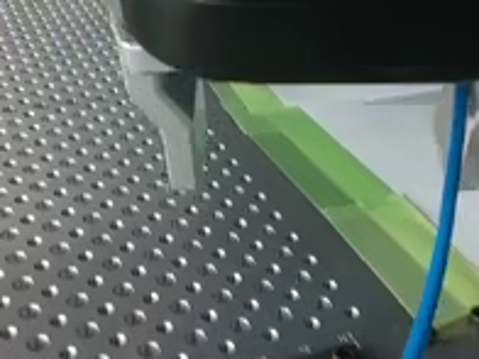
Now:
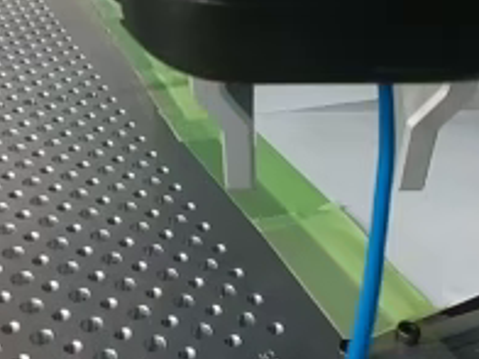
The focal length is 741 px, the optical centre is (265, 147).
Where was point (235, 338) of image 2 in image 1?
[315, 321]
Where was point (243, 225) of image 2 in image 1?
[313, 215]
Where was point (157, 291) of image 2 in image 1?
[237, 277]
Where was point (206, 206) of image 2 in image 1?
[276, 196]
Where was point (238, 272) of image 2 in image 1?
[312, 259]
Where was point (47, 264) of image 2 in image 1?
[134, 252]
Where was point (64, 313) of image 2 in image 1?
[154, 297]
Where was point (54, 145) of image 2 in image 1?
[129, 139]
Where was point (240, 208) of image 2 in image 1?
[309, 199]
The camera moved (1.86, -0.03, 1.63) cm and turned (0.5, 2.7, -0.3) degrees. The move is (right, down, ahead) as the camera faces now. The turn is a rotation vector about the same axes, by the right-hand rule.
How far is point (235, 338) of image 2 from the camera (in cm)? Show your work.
In image 1: (315, 321)
Lens distortion: small
Corrected for the turn = (315, 321) rotated by (-0.5, -2.7, 0.3) degrees = (279, 328)
Disparity in x = 279 − 235 = 44 px
Pixels from centre = 279 − 265 = 14 px
Depth = (focal length × move right − pixels from centre × move ahead) ÷ disparity = (741 × 1.86 − 14 × 1.63) ÷ 44 = (1378.26 − 22.82) ÷ 44 = 1355.44 ÷ 44 = 30.8 cm
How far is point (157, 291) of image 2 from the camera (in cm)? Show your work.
In image 1: (237, 277)
Lens distortion: small
Corrected for the turn = (237, 277) rotated by (-0.5, -2.7, 0.3) degrees = (201, 284)
Disparity in x = 201 − 157 = 44 px
Pixels from centre = 201 − 265 = -64 px
Depth = (focal length × move right − pixels from centre × move ahead) ÷ disparity = (741 × 1.86 − (-64) × 1.63) ÷ 44 = (1378.26 − (-104.32)) ÷ 44 = 1482.58 ÷ 44 = 33.7 cm
